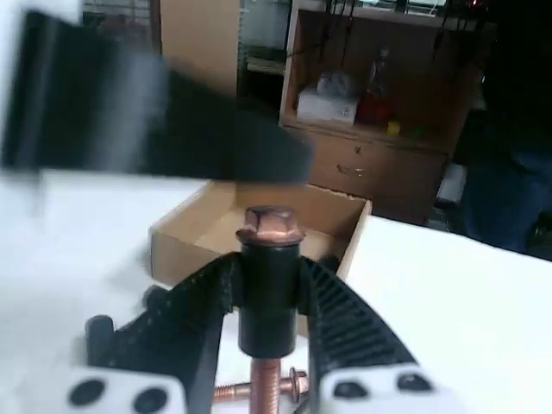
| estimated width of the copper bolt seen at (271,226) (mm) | 18 |
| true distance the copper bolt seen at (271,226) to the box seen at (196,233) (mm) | 265 |
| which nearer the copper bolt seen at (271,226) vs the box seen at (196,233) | copper bolt |
